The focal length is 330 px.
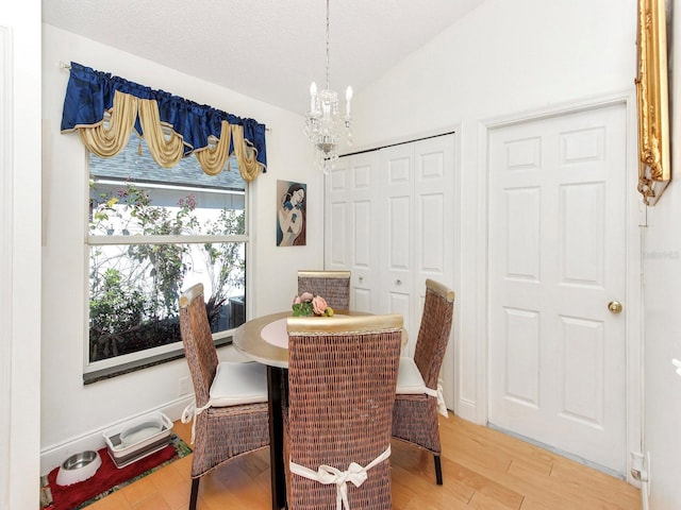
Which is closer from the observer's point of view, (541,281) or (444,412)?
(444,412)

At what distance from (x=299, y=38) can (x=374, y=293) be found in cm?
209

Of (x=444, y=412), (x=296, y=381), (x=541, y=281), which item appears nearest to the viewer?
(x=296, y=381)

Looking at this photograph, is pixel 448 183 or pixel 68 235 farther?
pixel 448 183

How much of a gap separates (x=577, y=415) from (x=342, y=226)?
2.29 metres

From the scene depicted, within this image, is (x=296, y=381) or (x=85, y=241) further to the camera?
(x=85, y=241)

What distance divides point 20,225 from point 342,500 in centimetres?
181

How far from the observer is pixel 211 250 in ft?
8.96

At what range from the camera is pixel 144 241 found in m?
2.29

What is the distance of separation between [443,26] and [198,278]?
8.74 feet

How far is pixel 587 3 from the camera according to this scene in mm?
1907

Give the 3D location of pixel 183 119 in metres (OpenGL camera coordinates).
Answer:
(-1.10, 0.95, -2.34)

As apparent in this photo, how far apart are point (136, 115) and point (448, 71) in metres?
2.18

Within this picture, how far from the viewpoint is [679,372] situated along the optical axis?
634 mm

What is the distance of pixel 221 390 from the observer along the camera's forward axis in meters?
1.67

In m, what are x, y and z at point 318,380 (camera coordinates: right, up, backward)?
(-0.08, -0.45, -1.20)

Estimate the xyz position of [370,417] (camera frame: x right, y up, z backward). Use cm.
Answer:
(12, -62, -128)

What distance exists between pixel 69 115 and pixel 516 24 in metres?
2.76

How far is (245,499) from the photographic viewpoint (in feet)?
5.64

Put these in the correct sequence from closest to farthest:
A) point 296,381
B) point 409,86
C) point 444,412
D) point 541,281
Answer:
point 296,381 < point 444,412 < point 541,281 < point 409,86

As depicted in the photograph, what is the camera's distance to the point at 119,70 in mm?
2117

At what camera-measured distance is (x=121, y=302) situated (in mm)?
2271

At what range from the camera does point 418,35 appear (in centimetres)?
250
